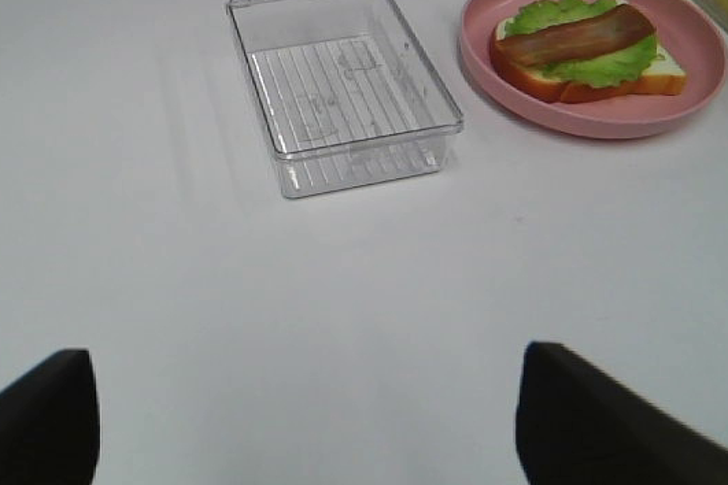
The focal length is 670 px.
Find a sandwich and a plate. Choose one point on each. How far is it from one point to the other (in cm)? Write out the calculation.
Sandwich: at (572, 50), depth: about 53.7 cm
Plate: at (687, 33), depth: about 57.3 cm
Gap across the image: about 11.2 cm
Depth gap = 57.3 - 53.7 = 3.6 cm
Total distance = sqrt(gap across the image^2 + depth gap^2) = sqrt(11.2^2 + 3.6^2) = 11.8 cm
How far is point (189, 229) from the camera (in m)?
0.457
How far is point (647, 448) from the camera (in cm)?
8.3
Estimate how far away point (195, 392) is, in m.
0.381
